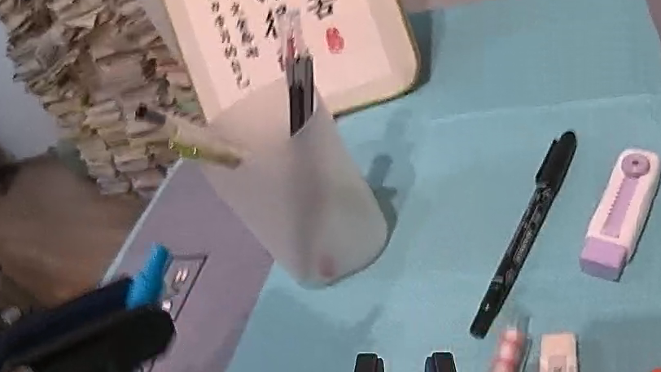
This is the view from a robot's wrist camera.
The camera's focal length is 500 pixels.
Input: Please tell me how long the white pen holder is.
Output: 12 cm.
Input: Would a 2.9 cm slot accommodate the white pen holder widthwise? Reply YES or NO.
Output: NO.
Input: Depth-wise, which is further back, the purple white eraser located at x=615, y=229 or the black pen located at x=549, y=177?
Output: The black pen.
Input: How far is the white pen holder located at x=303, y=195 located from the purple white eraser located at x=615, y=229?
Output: 15 cm.
